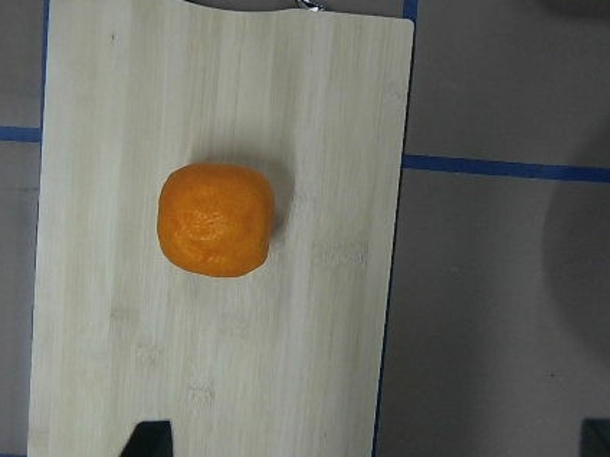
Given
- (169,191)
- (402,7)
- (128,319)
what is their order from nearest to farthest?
(169,191) < (402,7) < (128,319)

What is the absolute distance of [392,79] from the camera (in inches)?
17.62

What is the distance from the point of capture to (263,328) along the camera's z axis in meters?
0.474

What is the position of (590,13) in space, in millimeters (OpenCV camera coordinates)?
(194, -146, 441)

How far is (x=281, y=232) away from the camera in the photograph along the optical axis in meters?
0.464

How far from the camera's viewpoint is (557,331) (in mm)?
476

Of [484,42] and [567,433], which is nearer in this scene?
[484,42]

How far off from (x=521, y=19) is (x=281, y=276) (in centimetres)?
24.2

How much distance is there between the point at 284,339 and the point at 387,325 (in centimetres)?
7.5

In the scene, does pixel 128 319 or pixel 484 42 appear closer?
pixel 484 42

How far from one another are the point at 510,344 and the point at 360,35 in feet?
0.795

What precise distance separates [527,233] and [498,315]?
62 millimetres

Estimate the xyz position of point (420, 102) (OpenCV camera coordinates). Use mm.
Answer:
(80, -87, 454)

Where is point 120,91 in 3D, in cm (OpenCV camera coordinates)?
(-12.6, -9.4, 45.2)

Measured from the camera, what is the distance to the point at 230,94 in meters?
0.451

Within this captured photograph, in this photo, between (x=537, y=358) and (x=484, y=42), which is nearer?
(x=484, y=42)

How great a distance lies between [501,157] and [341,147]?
112mm

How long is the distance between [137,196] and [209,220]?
0.092 meters

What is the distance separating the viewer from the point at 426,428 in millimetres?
489

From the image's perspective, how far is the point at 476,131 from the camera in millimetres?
455

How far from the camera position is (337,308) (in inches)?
18.56

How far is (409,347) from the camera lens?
48.0 cm

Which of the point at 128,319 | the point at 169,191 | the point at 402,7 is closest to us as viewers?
the point at 169,191
